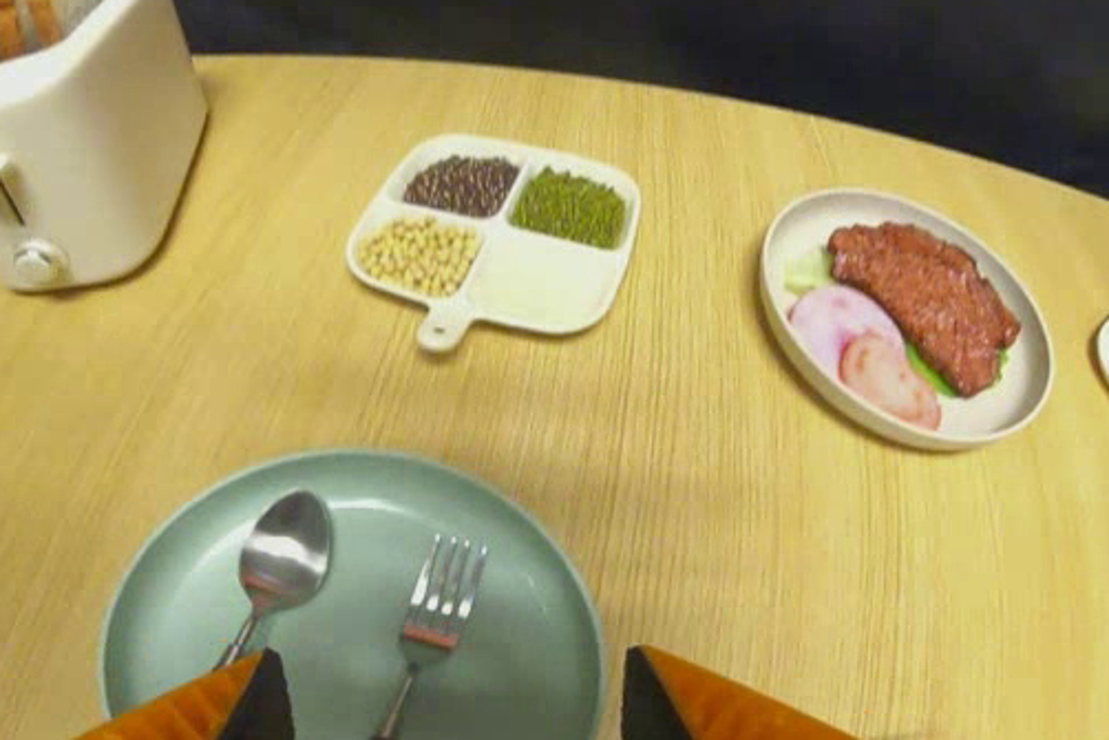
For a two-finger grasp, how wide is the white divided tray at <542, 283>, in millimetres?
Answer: 166 millimetres
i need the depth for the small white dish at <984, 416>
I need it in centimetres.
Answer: 33.1 centimetres
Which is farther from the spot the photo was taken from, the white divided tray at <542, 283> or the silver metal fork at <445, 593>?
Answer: the white divided tray
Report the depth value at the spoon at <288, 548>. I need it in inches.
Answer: 11.5 inches
